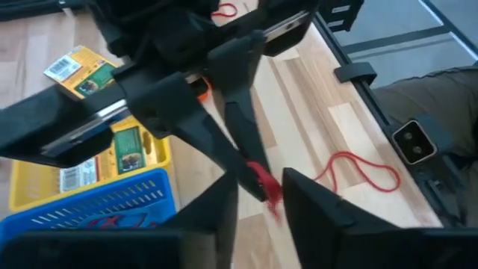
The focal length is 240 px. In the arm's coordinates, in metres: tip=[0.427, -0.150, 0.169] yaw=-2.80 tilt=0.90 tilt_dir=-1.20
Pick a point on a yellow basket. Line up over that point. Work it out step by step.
Yellow basket: pixel (33, 185)
Going straight down, the gripper lands at: (262, 187)
Offset right in the image ≈ -0.229 m
Offset up in the image ≈ 0.044 m
Image right, in the arm's axes = (cos(yaw), sin(yaw)) = (cos(-2.80), sin(-2.80)) = (-0.942, -0.335)
Image up, in the arm's axes = (-sin(yaw), cos(yaw)) = (0.335, -0.942)
Move = offset right * image right + offset up * image up = -0.229 * (-0.942, -0.335) + 0.044 * (0.335, -0.942) = (0.230, 0.035) m
Goal = tip + move = (0.427, -0.150) + (0.230, 0.035) = (0.657, -0.115) m
Length of the move = sqrt(0.230^2 + 0.035^2) = 0.233 m
Lined up to begin with (within 0.02 m)? 0.233 >= 0.02, so no
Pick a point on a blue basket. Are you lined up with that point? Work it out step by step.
Blue basket: pixel (133, 193)
Going straight down, the gripper lands at: (262, 187)
Offset right in the image ≈ -0.126 m
Offset up in the image ≈ 0.039 m (as if seen from straight overhead; perspective puts the point's pixel below the landing spot)
Image right, in the arm's axes = (cos(yaw), sin(yaw)) = (cos(-2.80), sin(-2.80)) = (-0.942, -0.335)
Image up, in the arm's axes = (-sin(yaw), cos(yaw)) = (0.335, -0.942)
Move = offset right * image right + offset up * image up = -0.126 * (-0.942, -0.335) + 0.039 * (0.335, -0.942) = (0.132, 0.005) m
Goal = tip + move = (0.427, -0.150) + (0.132, 0.005) = (0.559, -0.145) m
Length of the move = sqrt(0.132^2 + 0.005^2) = 0.132 m
Lined up (within 0.02 m)? 0.132 >= 0.02, so no
